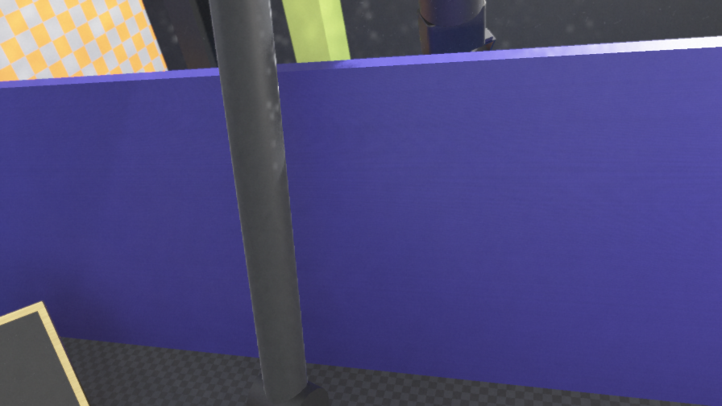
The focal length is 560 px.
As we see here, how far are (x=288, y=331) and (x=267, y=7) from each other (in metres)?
0.30

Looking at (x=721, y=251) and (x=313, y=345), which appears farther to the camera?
(x=313, y=345)

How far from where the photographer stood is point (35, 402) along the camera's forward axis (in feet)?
2.35

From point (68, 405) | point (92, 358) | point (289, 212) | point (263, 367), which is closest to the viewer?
point (289, 212)

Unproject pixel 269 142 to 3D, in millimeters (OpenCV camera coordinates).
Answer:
(-76, -50, 466)

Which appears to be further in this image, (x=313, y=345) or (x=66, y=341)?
(x=66, y=341)

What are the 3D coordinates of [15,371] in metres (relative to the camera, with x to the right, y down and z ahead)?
(-0.434, 0.212, 0.709)

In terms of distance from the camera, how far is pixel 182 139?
1.995 ft

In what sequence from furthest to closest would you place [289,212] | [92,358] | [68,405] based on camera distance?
[92,358] > [68,405] > [289,212]

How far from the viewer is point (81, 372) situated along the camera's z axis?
0.85 meters

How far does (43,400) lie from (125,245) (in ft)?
0.72

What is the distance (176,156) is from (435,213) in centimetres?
29.2

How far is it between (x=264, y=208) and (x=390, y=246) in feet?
0.61

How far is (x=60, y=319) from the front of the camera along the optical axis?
890 millimetres

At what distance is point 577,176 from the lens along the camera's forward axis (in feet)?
1.70

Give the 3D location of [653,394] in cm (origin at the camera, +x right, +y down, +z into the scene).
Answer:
(34.3, 22.5, 66.2)

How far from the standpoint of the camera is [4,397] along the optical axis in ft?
2.32

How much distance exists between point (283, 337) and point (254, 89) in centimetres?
24.2

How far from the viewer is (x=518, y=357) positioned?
2.234 ft

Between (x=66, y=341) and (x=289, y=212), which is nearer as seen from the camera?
(x=289, y=212)

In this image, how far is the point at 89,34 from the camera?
4.102 ft

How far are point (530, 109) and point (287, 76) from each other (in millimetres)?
224

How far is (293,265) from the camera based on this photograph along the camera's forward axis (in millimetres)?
528
